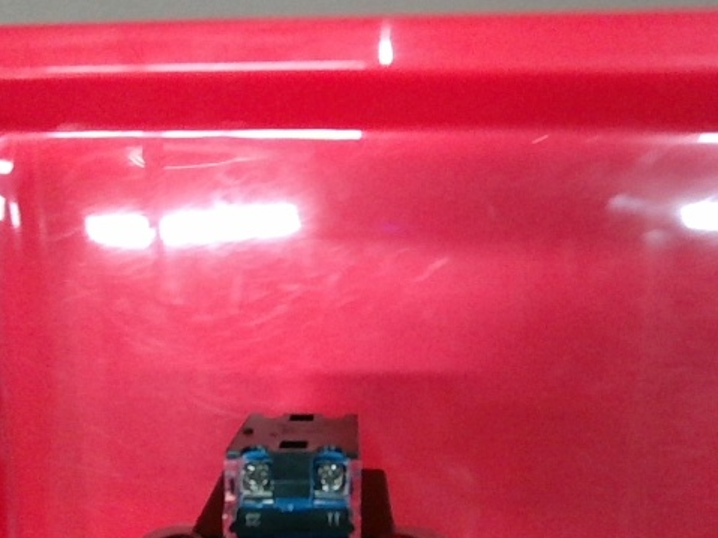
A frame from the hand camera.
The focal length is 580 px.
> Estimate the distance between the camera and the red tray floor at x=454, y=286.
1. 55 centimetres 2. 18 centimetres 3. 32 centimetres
2. 18 centimetres
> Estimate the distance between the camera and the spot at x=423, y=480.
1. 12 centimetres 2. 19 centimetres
2. 19 centimetres
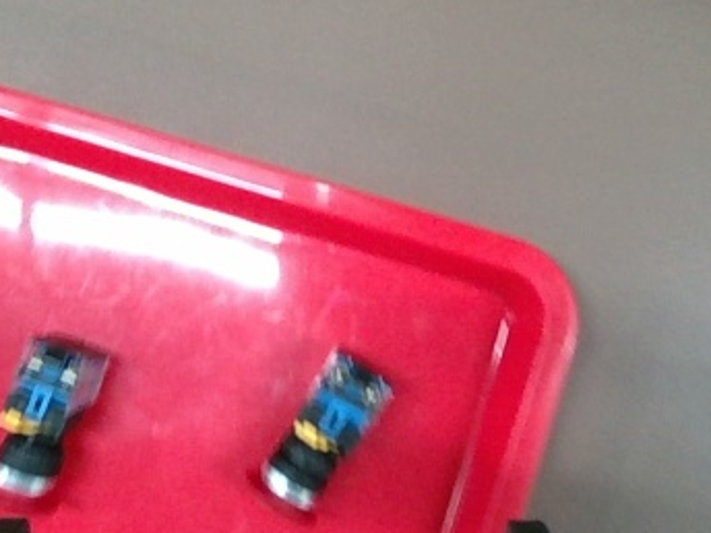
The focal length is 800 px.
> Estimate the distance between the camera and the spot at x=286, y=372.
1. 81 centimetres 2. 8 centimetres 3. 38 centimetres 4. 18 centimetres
3. 38 centimetres
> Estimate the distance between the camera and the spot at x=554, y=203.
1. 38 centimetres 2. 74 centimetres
1. 38 centimetres
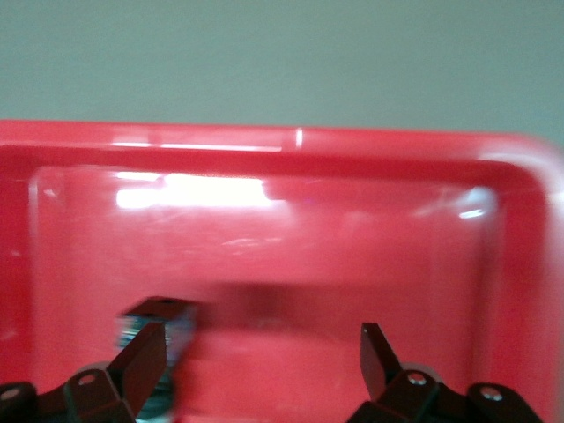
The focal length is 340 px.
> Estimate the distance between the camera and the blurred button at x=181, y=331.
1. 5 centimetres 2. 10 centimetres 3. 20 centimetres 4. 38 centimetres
3. 20 centimetres
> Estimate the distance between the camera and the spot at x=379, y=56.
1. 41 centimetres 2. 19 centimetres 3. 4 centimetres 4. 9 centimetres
2. 19 centimetres
